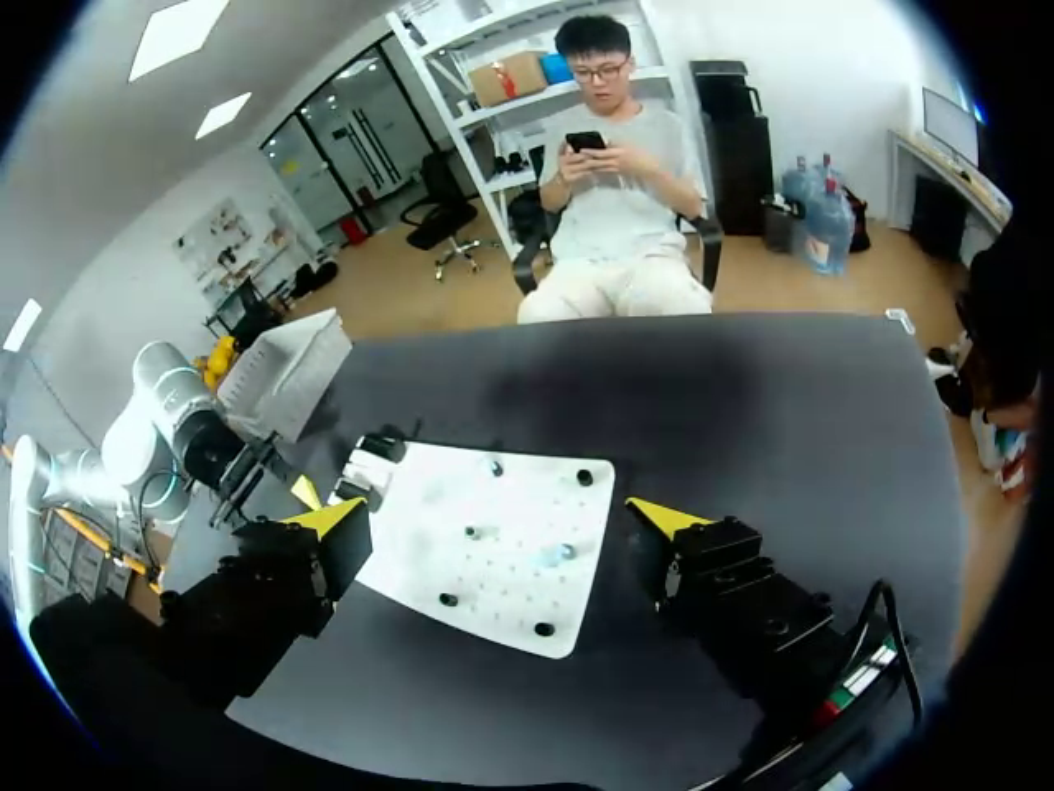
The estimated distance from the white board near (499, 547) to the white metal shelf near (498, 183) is 185 cm.
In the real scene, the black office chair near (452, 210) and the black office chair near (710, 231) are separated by 183 cm, point to point.
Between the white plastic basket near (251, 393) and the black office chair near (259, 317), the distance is 272 cm.
